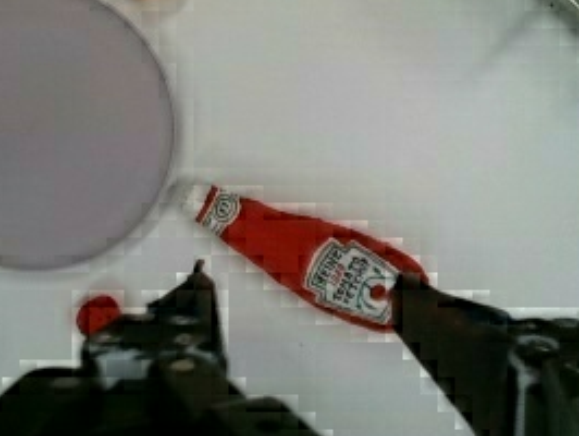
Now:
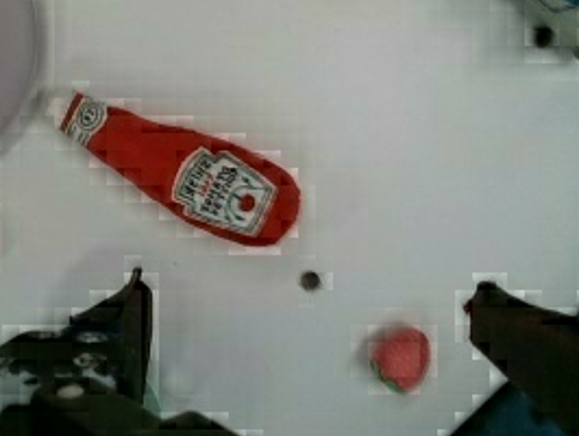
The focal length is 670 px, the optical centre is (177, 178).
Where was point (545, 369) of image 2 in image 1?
on the gripper
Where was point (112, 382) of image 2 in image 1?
on the gripper
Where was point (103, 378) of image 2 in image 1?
on the gripper
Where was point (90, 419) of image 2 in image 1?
on the gripper
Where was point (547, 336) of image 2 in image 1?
on the gripper
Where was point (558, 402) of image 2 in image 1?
on the gripper
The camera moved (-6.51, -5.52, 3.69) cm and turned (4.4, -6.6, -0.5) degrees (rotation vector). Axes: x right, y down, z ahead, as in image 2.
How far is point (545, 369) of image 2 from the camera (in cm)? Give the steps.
Match in image 1: it moves with the camera, so can't triangulate
Depth by eye ≈ 13.9 cm
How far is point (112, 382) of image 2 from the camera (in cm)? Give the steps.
Match in image 1: it moves with the camera, so can't triangulate
Depth by eye ≈ 10.8 cm
